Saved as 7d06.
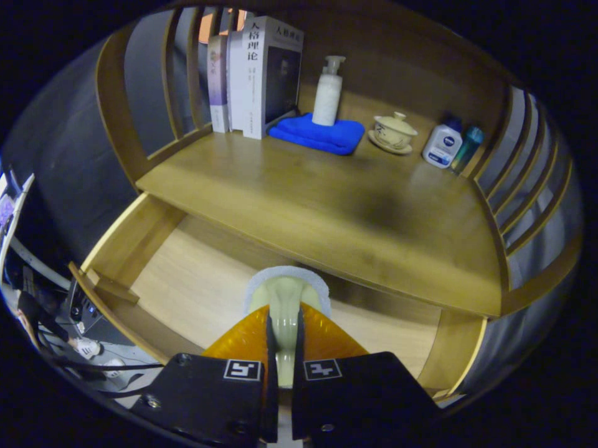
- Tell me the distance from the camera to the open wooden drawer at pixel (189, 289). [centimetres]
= 24
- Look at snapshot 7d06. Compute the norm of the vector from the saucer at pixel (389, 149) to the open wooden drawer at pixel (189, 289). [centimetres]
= 40
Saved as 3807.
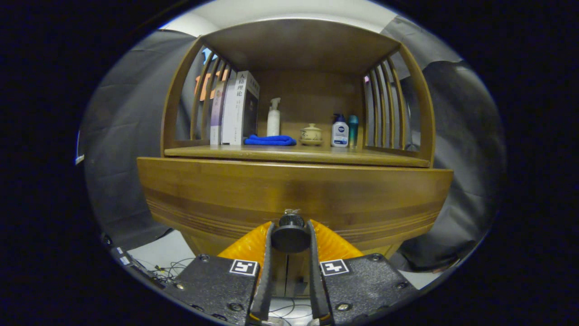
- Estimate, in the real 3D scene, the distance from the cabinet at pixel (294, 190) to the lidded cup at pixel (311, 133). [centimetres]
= 33
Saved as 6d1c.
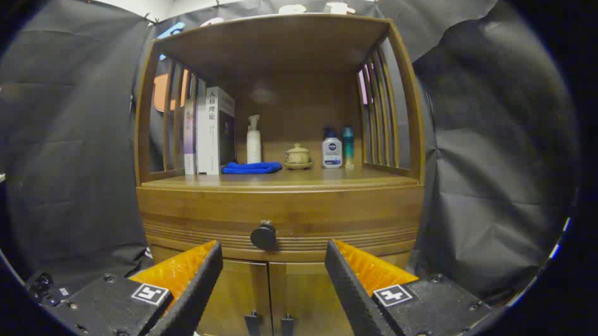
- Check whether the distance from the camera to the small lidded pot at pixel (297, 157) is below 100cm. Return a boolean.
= True
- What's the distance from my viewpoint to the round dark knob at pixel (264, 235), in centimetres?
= 27
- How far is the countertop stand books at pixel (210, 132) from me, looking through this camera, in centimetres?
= 49
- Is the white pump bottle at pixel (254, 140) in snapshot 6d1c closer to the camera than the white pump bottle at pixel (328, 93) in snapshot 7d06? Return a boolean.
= False
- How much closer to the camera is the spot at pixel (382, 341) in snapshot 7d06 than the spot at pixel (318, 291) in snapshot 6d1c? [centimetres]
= 9
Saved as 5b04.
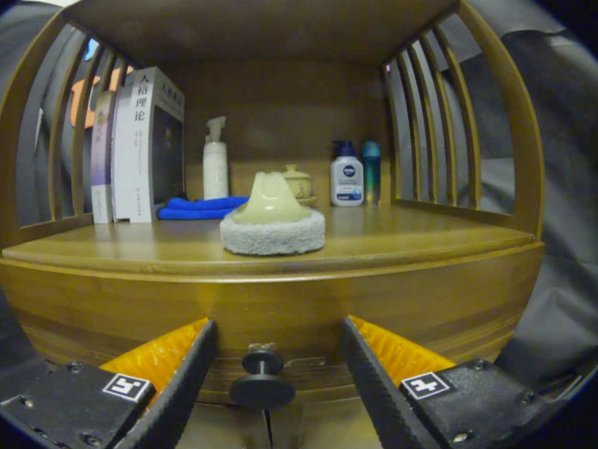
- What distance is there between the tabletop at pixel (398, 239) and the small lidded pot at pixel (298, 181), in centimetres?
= 24
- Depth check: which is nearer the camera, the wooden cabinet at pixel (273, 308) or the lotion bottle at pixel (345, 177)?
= wooden cabinet
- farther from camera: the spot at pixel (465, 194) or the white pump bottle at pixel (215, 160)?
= white pump bottle at pixel (215, 160)
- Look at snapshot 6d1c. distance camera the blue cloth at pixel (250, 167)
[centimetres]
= 51
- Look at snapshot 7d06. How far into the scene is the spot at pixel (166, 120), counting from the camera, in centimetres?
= 22
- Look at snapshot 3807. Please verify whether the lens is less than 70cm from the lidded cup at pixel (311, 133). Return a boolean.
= True
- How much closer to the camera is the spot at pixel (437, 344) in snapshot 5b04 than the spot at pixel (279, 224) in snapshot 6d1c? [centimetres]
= 15
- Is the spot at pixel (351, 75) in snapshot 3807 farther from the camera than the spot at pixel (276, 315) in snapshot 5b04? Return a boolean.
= True
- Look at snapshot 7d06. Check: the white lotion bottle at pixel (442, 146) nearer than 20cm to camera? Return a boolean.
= False
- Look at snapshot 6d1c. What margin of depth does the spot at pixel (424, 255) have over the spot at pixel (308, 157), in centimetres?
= 19
